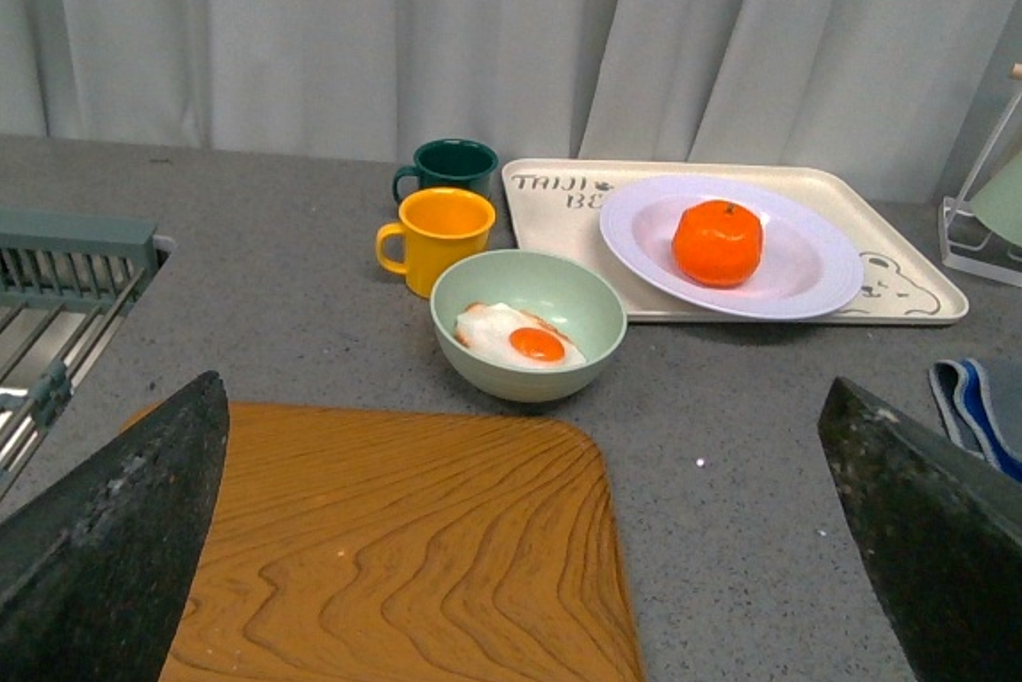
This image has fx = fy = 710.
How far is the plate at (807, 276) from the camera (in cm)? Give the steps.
Real span ≈ 22.6 cm
Edges: (603, 204), (858, 289)
Apparent span = √((858 - 603)² + (289 - 204)²) = 269 px
Depth = focal length · real span / apparent span = 710 · 22.6 / 269 = 59.7 cm
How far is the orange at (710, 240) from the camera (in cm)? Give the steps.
Real span ≈ 6.9 cm
Edges: (677, 230), (760, 257)
Apparent span = √((760 - 677)² + (257 - 230)²) = 87 px
Depth = focal length · real span / apparent span = 710 · 6.9 / 87 = 56.3 cm
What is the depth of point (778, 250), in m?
0.663
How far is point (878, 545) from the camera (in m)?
0.087
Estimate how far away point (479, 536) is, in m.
0.380
